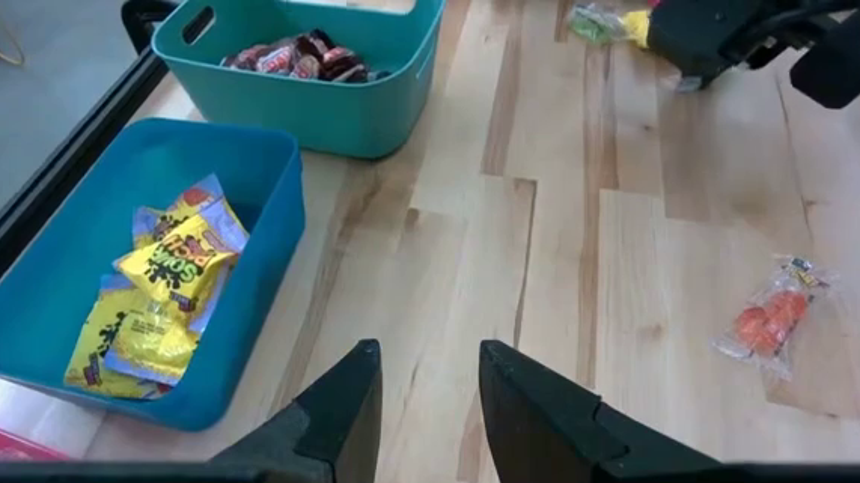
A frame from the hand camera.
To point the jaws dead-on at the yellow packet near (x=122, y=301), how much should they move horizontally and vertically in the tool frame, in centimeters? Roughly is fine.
Shift 18 cm left and 6 cm down.
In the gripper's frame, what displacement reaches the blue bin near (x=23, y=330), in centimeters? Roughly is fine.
You'd move 21 cm left, 7 cm down and 15 cm forward.
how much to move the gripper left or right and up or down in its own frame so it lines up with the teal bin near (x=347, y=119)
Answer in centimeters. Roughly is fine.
To line the gripper up with the teal bin near (x=347, y=119) in its own frame, it should move 4 cm left and 4 cm up.
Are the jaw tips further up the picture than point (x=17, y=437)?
Yes.
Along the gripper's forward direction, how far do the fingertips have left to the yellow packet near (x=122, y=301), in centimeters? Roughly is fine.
Close to 18 cm.
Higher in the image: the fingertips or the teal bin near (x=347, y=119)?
In the image, the teal bin near (x=347, y=119) appears higher than the fingertips.
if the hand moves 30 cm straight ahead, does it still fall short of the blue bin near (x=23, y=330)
No.
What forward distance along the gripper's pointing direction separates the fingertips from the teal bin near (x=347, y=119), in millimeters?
256 mm forward.
